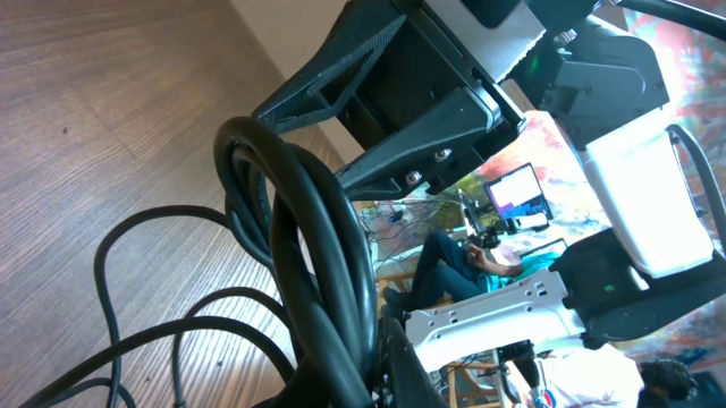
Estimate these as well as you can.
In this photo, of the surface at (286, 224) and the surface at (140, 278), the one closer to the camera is the surface at (286, 224).
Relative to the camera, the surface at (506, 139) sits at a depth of 168 mm.
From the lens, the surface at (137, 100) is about 445 mm away.
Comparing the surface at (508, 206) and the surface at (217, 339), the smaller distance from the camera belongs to the surface at (217, 339).
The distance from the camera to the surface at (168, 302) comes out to 380 mm.
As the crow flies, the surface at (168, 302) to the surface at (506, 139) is 366 mm.
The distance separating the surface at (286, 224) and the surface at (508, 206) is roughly 2512 mm.
